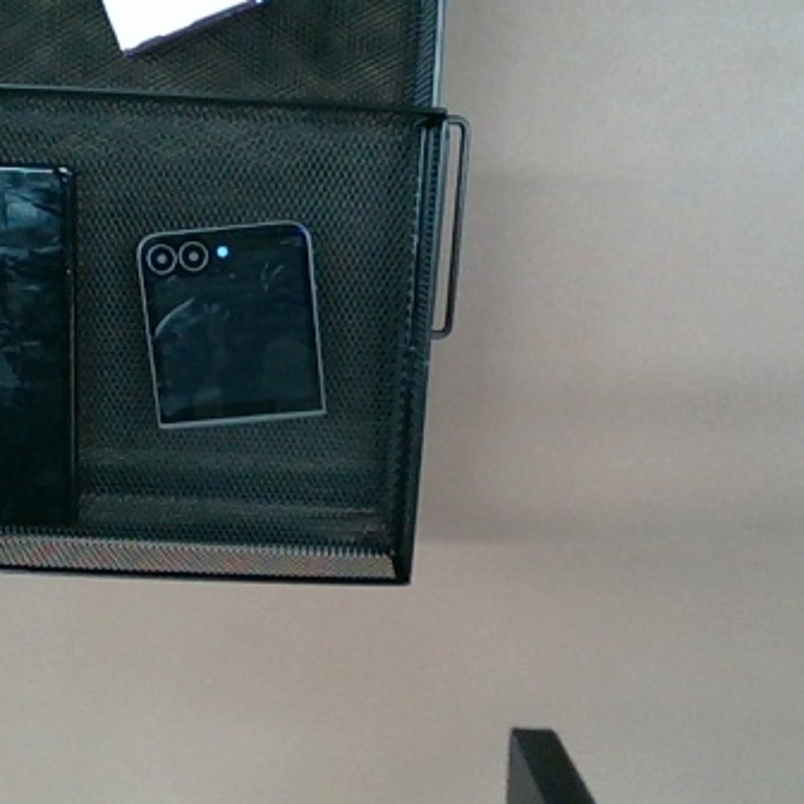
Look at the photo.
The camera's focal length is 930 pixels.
- Where's the small black phone near <233, 331> relative to the claw, left or right? Return JSON.
- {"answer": "left"}
- gripper cam: up or down to line up with the small black phone near <233, 331>? Return JSON.
- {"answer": "up"}
- By how much should the gripper move forward to bring its tips level with the small black phone near <233, 331> (inches)? Return JSON.
- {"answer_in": 9.0}
